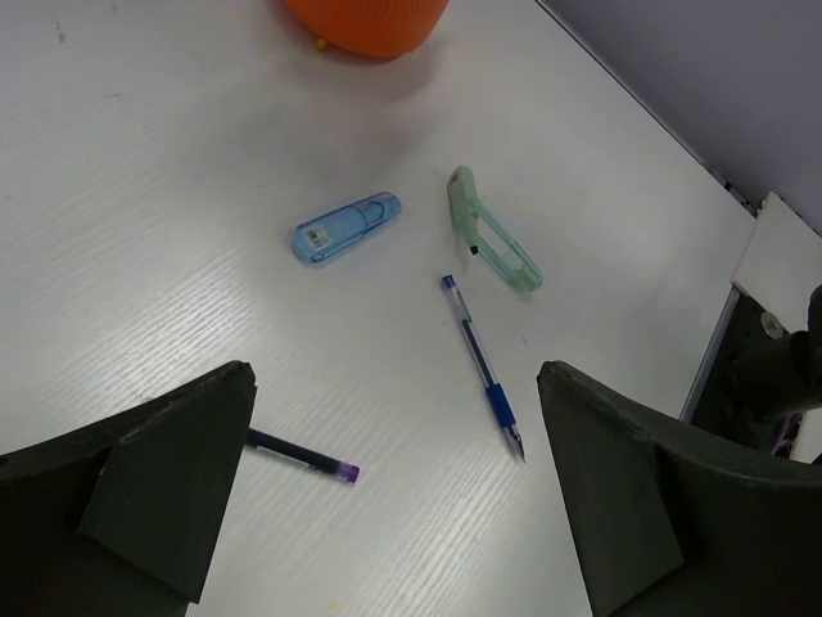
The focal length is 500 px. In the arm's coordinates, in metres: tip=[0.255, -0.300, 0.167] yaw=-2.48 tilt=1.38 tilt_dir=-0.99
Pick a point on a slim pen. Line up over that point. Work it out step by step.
Slim pen: at (317, 462)
Spot straight below the gripper: (302, 462)
Gap right in the image ≈ 0.008 m
Gap up in the image ≈ 0.001 m
Image right, in the arm's axes = (cos(yaw), sin(yaw)) = (cos(-2.48), sin(-2.48)) = (-0.789, -0.614)
Image up, in the arm's axes = (-sin(yaw), cos(yaw)) = (0.614, -0.789)
Move = gap right × image right + gap up × image up = 0.008 × (-0.789, -0.614) + 0.001 × (0.614, -0.789) = (-0.006, -0.006) m
New position = tip + move = (0.255, -0.300) + (-0.006, -0.006) = (0.249, -0.306) m
Length of the move = √((-0.006)² + (-0.006)²) = 0.008 m
Lined up already (within 0.02 m)? 0.008 < 0.02, so yes
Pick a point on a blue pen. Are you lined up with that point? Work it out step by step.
Blue pen: at (492, 386)
Spot straight below the gripper: (302, 462)
Gap right in the image ≈ 0.123 m
Gap up in the image ≈ 0.059 m
Image right, in the arm's axes = (cos(yaw), sin(yaw)) = (cos(-2.48), sin(-2.48)) = (-0.789, -0.614)
Image up, in the arm's axes = (-sin(yaw), cos(yaw)) = (0.614, -0.789)
Move = gap right × image right + gap up × image up = 0.123 × (-0.789, -0.614) + 0.059 × (0.614, -0.789) = (-0.061, -0.122) m
New position = tip + move = (0.255, -0.300) + (-0.061, -0.122) = (0.194, -0.422) m
Length of the move = √((-0.061)² + (-0.122)²) = 0.136 m
Lined up (within 0.02 m)? 0.136 ≥ 0.02, so no
